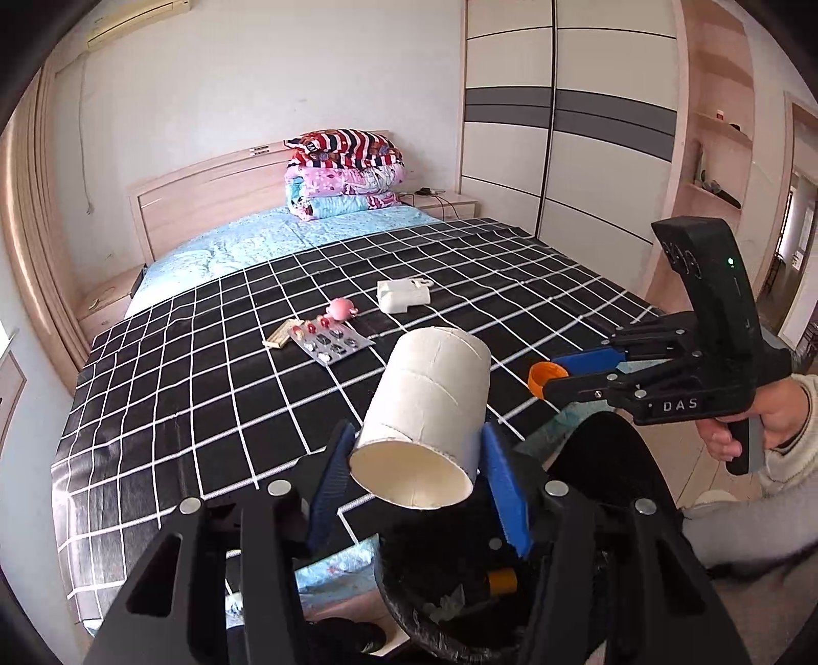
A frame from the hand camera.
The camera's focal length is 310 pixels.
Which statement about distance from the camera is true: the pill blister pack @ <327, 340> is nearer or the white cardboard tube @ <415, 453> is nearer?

the white cardboard tube is nearer

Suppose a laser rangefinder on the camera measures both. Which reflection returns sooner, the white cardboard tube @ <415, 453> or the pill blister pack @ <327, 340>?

the white cardboard tube

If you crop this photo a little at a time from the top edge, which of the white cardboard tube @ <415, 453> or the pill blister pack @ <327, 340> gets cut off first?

the pill blister pack

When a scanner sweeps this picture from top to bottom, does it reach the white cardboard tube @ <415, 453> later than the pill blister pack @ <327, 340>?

yes

